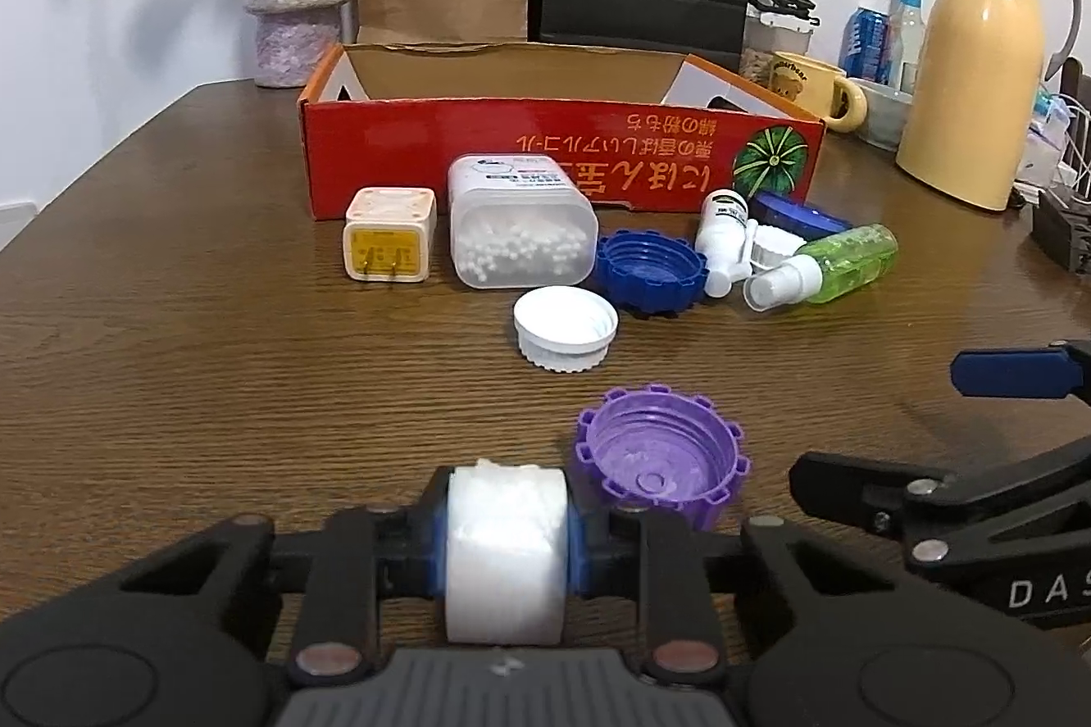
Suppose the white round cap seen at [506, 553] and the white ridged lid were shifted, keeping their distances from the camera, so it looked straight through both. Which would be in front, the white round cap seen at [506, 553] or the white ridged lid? the white round cap
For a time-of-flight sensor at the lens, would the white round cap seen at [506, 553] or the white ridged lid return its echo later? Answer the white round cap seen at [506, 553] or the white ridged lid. the white ridged lid
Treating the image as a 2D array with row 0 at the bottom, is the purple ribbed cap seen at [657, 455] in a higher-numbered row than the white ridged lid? no
